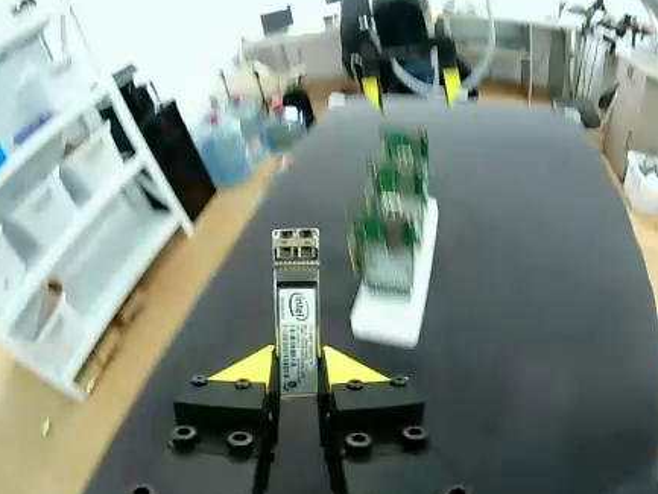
Taking 50 mm as the threshold, is the slim metal optical module at [297, 310] beyond it from the camera?
Answer: yep
Compared with pixel [307, 456], is pixel [297, 313] closer to the camera?
Answer: yep
Pixel [297, 313] from the slim metal optical module at [297, 310], distance? In millimeters, please.
Answer: 1
